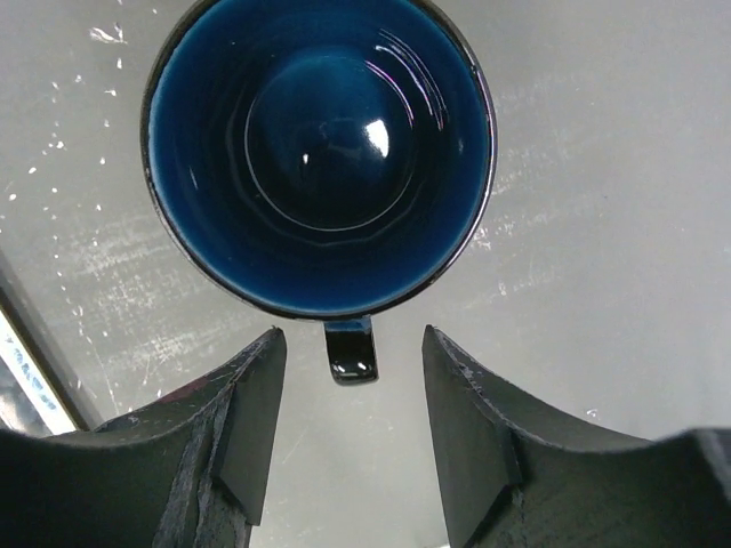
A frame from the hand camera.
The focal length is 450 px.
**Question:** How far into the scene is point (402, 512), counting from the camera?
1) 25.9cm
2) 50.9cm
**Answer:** 1

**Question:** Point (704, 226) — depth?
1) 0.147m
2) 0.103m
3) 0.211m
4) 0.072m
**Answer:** 3

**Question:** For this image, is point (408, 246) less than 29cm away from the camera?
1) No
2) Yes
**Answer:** 2

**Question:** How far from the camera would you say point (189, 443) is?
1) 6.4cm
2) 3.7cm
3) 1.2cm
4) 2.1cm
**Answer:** 1

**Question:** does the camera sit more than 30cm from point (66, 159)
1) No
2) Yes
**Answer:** 1

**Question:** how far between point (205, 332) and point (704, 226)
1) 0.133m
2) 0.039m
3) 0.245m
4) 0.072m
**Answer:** 3

